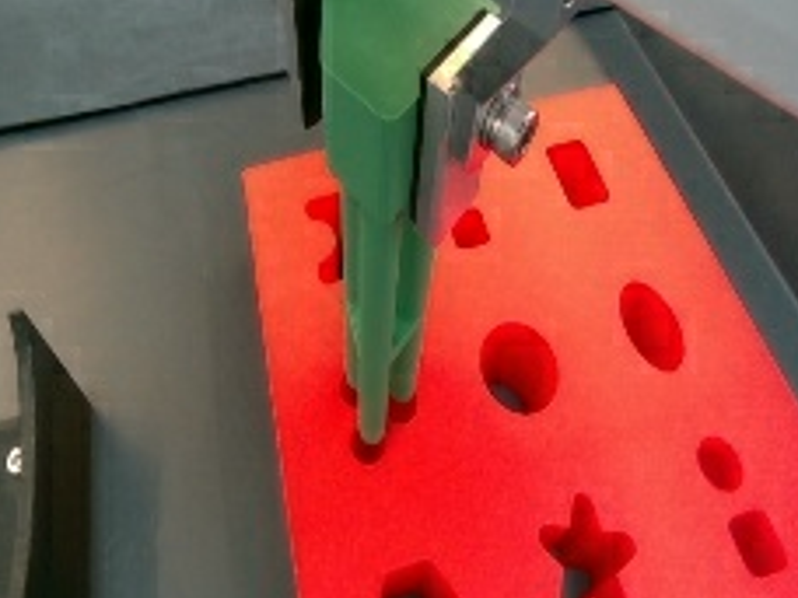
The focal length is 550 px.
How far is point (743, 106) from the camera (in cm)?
34.2
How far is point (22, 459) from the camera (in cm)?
22.1
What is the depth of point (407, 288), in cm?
18.7
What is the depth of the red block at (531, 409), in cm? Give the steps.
Physical size: about 22.4 cm
Edges: (281, 443), (777, 377)
Size in the image = sqrt((777 - 281)^2 + (443 - 377)^2) = 500 px
Distance = focal length * physical size / size in the image = 550 * 22.4 / 500 = 24.6 cm
